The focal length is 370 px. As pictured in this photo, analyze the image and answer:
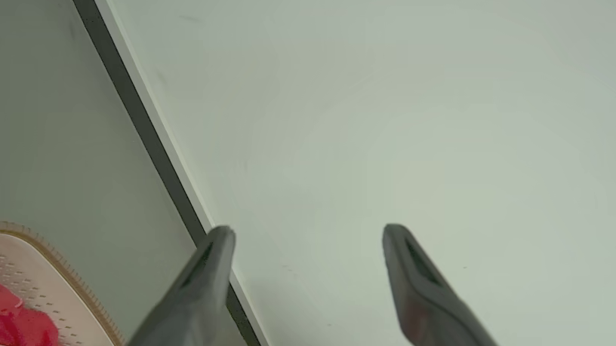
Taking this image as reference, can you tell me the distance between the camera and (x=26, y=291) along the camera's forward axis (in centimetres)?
38.1

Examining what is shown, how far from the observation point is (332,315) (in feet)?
2.975

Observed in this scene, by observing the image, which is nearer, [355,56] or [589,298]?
[355,56]

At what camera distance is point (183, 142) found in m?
0.752

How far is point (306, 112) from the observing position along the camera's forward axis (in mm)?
693

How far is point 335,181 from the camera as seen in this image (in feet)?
2.440

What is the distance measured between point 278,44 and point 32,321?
53.1 cm

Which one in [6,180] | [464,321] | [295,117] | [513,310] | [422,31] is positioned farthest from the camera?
[513,310]

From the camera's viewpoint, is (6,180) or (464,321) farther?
(6,180)

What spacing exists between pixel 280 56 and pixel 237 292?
572mm

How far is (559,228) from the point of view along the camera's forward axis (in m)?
0.721

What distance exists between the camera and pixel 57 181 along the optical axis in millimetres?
554

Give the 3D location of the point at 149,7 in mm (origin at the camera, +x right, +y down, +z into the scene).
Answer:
(-272, -285, 648)

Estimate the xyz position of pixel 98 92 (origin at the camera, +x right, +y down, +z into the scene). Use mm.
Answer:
(-380, -147, 672)

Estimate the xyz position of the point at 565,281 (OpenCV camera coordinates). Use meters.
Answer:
(0.551, 0.232, 0.770)

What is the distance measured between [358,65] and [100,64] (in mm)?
471

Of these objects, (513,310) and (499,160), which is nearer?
(499,160)

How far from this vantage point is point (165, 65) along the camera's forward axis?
0.689m

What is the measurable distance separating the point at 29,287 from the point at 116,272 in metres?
0.251

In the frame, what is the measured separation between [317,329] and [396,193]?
0.446 metres

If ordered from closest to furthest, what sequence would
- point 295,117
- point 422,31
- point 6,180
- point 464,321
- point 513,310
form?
point 464,321 < point 6,180 < point 422,31 < point 295,117 < point 513,310

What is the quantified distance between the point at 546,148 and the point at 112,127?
0.788 meters

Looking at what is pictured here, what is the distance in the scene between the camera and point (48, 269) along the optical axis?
0.367 metres
